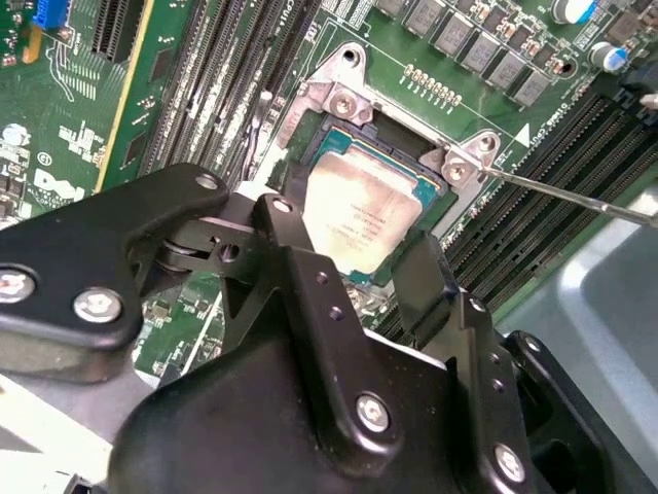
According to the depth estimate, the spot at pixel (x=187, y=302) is 0.190 m from the camera.
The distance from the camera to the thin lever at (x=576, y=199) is 0.103 m.
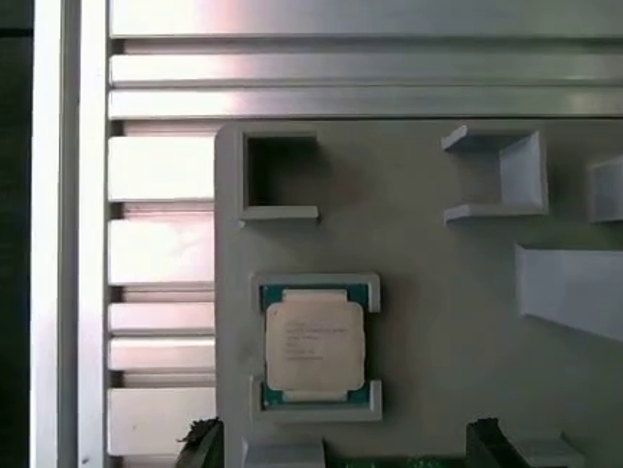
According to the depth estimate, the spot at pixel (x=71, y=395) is 0.272 m from the camera.
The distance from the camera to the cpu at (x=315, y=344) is 0.251 m.
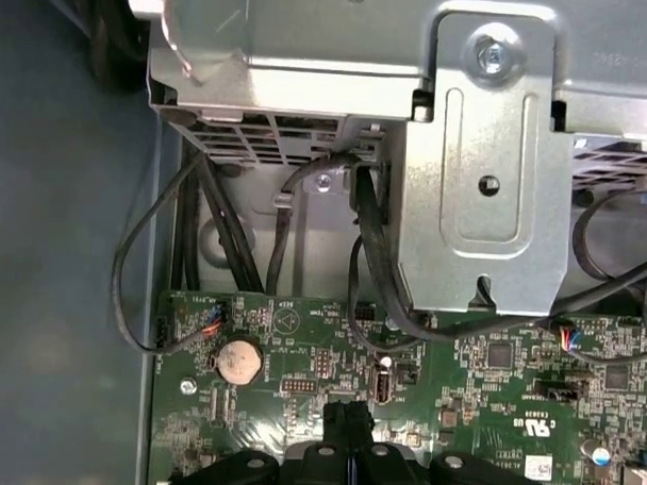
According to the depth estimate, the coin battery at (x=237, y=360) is 0.191 m from the camera.
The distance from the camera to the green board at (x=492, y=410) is 0.201 m.
